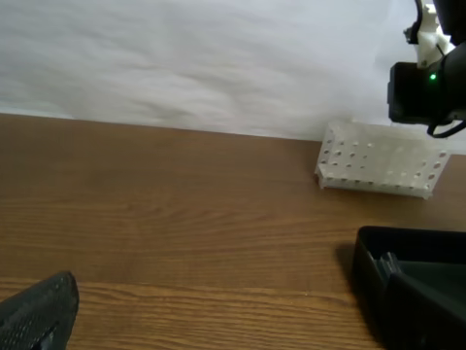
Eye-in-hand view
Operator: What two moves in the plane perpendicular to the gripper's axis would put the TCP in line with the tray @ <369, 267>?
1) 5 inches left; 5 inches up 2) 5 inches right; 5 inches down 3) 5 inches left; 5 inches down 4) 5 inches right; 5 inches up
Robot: 2
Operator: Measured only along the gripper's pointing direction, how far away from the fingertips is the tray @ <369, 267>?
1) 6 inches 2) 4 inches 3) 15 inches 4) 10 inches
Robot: 1
